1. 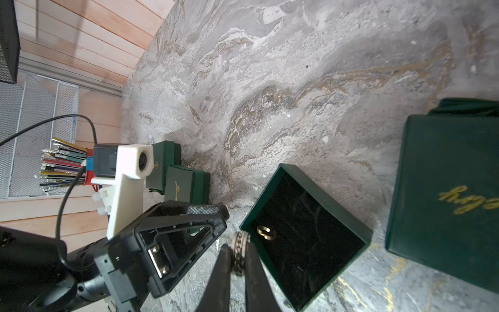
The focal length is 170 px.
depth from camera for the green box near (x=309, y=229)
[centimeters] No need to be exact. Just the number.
16

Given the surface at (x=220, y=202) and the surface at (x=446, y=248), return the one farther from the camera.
surface at (x=220, y=202)

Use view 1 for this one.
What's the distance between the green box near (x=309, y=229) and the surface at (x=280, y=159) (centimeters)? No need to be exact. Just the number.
7

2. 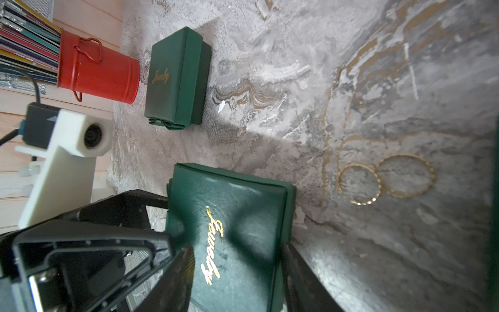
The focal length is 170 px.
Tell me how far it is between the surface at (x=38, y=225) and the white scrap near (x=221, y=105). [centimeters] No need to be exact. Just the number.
15

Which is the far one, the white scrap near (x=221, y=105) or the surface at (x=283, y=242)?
white scrap near (x=221, y=105)

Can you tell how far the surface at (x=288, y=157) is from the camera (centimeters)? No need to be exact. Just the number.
13

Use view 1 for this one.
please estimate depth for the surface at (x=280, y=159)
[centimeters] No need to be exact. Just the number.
20

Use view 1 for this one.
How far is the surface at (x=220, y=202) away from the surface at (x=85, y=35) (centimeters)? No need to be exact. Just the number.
62

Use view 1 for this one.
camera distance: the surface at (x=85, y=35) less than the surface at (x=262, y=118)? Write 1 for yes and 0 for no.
0

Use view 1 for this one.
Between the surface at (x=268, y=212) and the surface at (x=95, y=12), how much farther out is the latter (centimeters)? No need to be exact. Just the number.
25

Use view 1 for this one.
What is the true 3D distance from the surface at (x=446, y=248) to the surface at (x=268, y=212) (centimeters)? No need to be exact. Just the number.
13

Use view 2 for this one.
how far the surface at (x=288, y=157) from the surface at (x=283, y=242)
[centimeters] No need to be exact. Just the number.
5

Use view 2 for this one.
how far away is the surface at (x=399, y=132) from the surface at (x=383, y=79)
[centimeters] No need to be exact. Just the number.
3

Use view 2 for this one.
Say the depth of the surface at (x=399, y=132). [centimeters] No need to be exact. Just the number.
9

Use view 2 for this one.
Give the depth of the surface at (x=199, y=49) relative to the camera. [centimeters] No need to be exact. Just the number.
17

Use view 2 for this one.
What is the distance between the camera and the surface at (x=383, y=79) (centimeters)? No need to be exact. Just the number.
9

